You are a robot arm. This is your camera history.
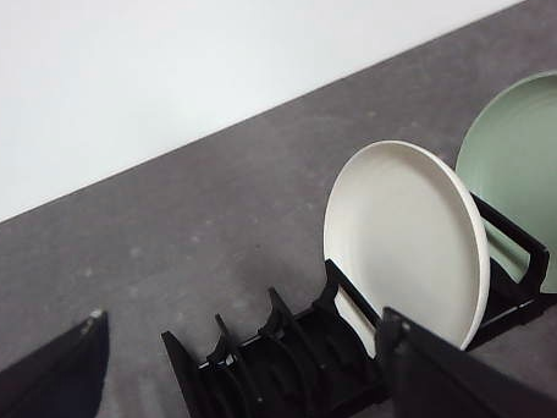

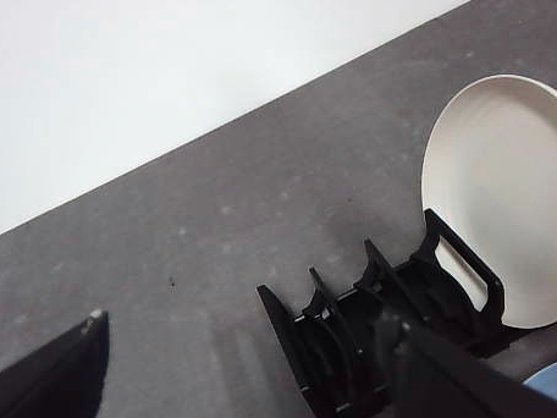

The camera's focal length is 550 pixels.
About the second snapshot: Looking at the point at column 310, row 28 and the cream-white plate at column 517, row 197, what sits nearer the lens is the cream-white plate at column 517, row 197.
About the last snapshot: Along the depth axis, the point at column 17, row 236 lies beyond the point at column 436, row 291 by 32.3cm.
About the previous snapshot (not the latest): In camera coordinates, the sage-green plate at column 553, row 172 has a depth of 53.8cm.
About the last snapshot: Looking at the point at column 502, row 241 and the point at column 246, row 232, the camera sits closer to the point at column 502, row 241.
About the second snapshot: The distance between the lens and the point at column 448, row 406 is 10.0cm.
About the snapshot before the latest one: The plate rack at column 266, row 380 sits 53.1cm from the camera.
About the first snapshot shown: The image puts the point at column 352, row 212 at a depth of 54.6cm.
